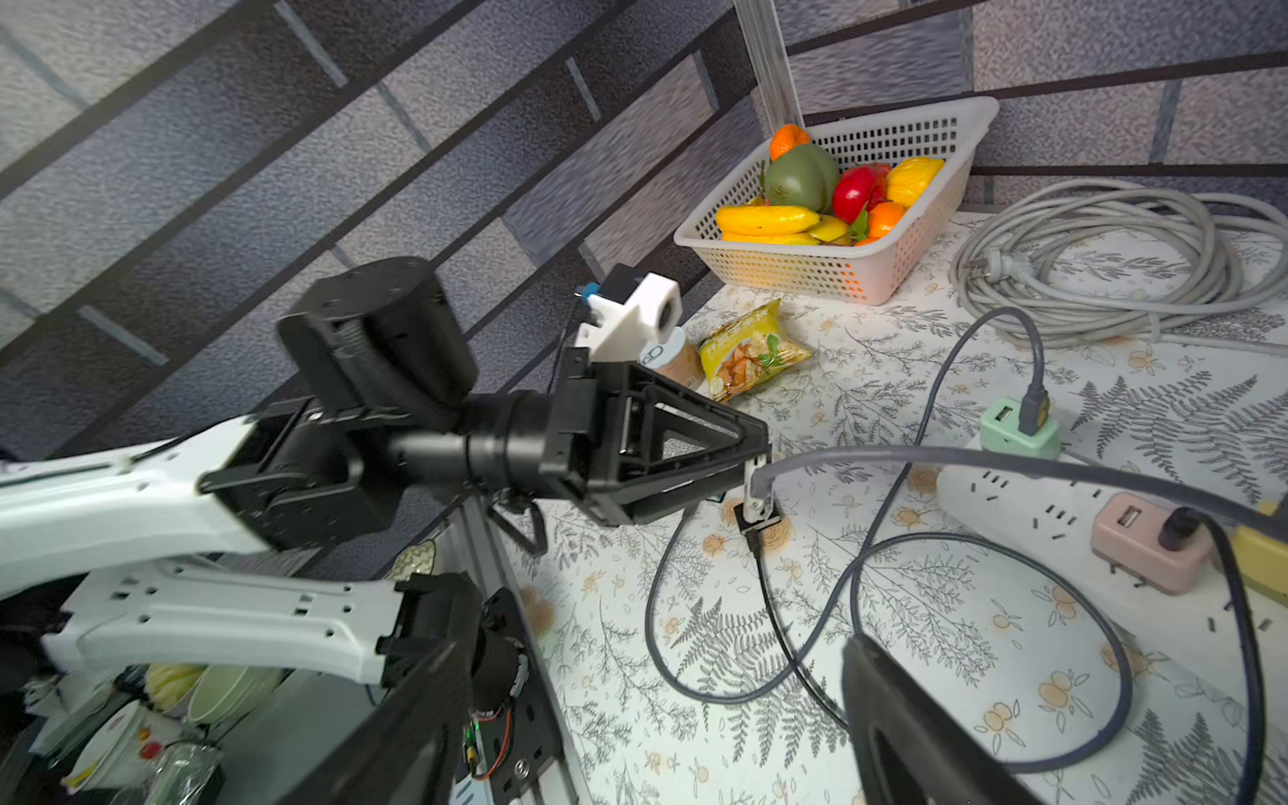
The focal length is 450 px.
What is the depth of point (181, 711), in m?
0.64
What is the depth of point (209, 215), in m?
0.46
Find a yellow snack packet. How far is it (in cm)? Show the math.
Position in the image: (756, 347)
Opposite edges: (731, 322), (764, 383)
Span in pixels = sqrt((764 - 731)**2 + (383 - 322)**2) = 69 px
Actual span ~ 9.1 cm
Depth = focal length * actual span / span in pixels = 450 * 9.1 / 69 = 59.3 cm
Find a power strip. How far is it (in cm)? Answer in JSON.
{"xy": [1009, 499], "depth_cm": 32.9}
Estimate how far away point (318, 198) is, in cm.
49.4
